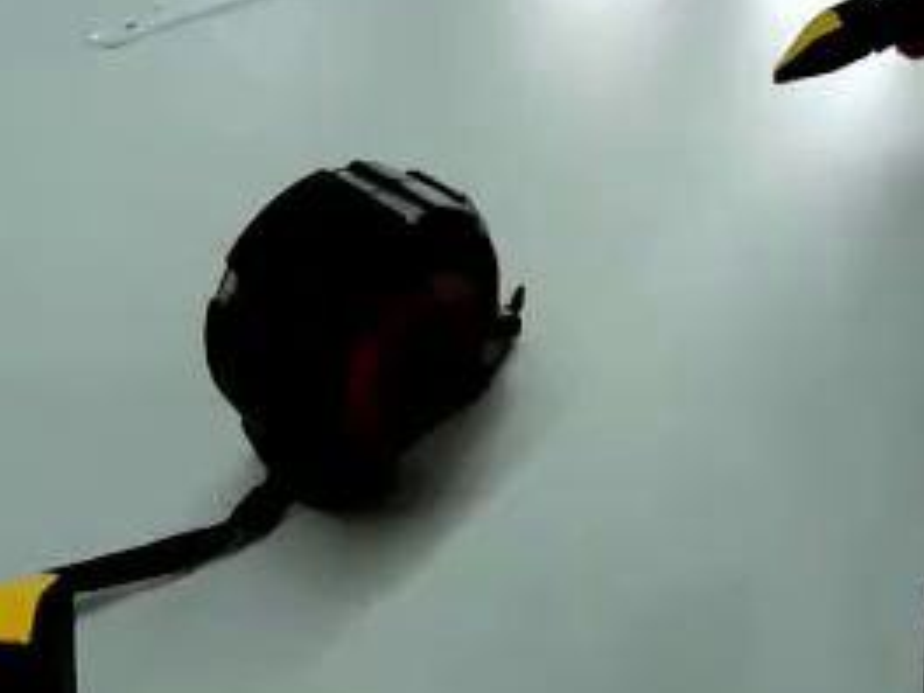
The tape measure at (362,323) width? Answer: 3.4 inches
